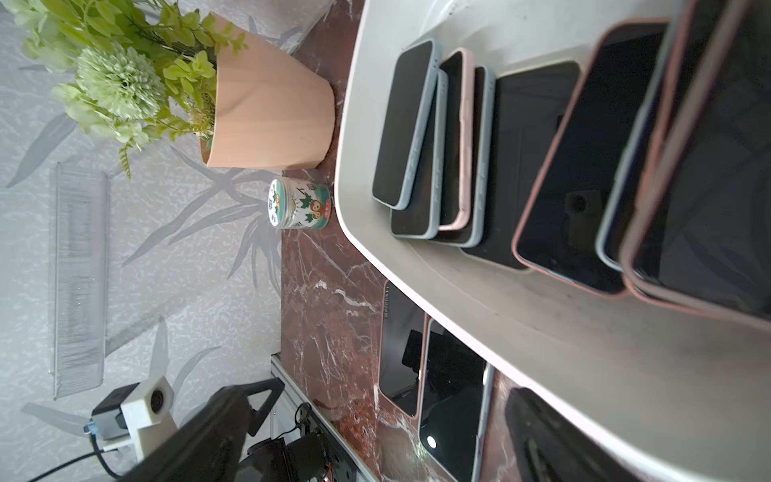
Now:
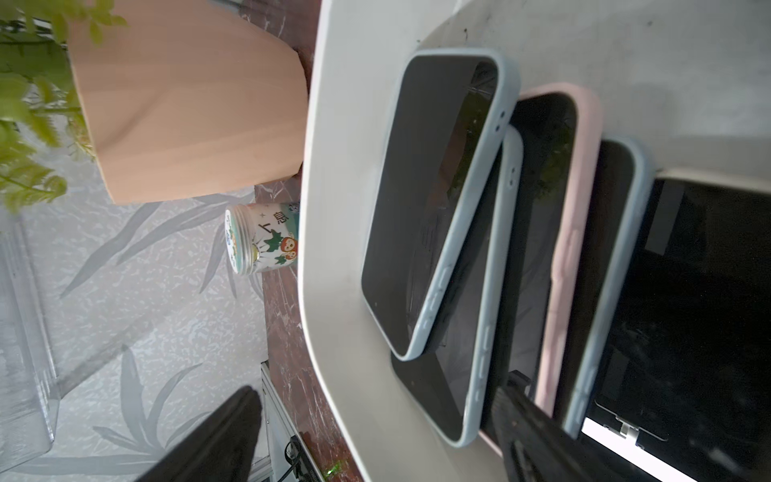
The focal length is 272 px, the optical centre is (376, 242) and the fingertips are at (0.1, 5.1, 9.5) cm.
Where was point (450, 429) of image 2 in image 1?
[423, 229]
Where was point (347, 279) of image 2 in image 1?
[364, 187]
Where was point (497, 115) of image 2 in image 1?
[434, 61]
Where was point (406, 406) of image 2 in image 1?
[402, 247]
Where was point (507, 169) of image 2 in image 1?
[441, 84]
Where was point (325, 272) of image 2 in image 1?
[352, 179]
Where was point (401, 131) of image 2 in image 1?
[395, 89]
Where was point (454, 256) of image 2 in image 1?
[422, 132]
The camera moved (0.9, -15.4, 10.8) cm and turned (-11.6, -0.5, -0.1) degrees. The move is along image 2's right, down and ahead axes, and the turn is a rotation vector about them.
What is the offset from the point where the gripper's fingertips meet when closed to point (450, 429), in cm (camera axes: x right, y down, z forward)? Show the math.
Match in image 1: (423, 229)
Lens distortion: small
With the camera's turn undone = (423, 229) rotated by (11.6, 0.5, 0.1) degrees = (427, 173)
Shift in y = 173 - 429 = -256 px
Pixels from centre = 173 - 242 = -69 px
Depth = (focal length * move down - pixels from centre * move ahead) / shift = (272 * (-15.4) - (-69) * 10.8) / (-256) = (-4188.8 - (-745.2)) / (-256) = -3443.6 / (-256) = 13.5 cm
Right of the camera: about 3.7 cm
Down from the camera: about 8.7 cm
Offset = (right, down, depth) - fingertips = (3.7, 8.7, 13.5) - (0.1, 5.1, 9.5) = (3.6, 3.6, 4.0) cm
Between the fingers? no
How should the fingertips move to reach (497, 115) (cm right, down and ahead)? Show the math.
Match in image 1: (434, 61)
Lens distortion: small, but non-square pixels can throw off triangulation
Estimated depth: about 10.0 cm
Right of the camera: about 4.5 cm
Down from the camera: about -4.4 cm
Offset = (right, down, depth) - fingertips = (4.5, -4.4, 10.0) - (0.1, 5.1, 9.5) = (4.4, -9.5, 0.5) cm
Between the fingers? no
